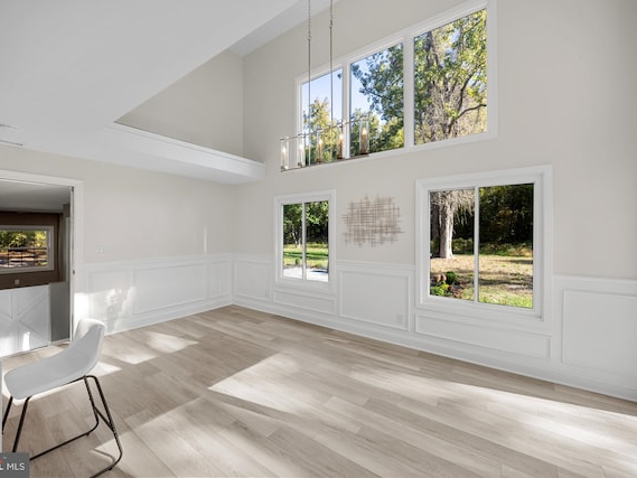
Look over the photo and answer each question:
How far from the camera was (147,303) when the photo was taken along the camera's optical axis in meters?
4.56

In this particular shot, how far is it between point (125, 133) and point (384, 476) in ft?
13.2

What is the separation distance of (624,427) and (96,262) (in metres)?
5.66

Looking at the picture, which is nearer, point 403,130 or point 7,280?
point 403,130

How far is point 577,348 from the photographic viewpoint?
286 centimetres

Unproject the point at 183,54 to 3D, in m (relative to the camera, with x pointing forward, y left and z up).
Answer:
(1.82, 0.84, 1.14)

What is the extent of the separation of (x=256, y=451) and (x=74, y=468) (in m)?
1.07

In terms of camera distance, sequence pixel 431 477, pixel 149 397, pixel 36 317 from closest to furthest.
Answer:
1. pixel 431 477
2. pixel 149 397
3. pixel 36 317

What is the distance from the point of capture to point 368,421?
2.27 metres

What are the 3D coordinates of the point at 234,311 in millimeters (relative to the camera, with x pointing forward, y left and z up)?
(5313, 1512, -1302)

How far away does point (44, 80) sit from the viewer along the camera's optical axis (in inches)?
77.9

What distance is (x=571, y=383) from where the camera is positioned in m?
2.89

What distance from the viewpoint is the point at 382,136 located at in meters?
4.14

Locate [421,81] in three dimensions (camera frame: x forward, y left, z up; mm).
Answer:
(3843, -1302, 2008)

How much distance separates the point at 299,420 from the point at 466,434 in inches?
46.9

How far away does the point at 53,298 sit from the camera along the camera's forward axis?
4048 mm

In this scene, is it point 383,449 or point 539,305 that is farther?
point 539,305

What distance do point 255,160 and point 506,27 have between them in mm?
3965

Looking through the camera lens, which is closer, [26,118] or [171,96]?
[26,118]

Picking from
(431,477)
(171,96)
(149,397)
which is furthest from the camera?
(171,96)

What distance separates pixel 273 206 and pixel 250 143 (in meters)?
1.39

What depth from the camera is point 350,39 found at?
4.35m

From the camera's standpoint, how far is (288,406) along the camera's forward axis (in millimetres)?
2441
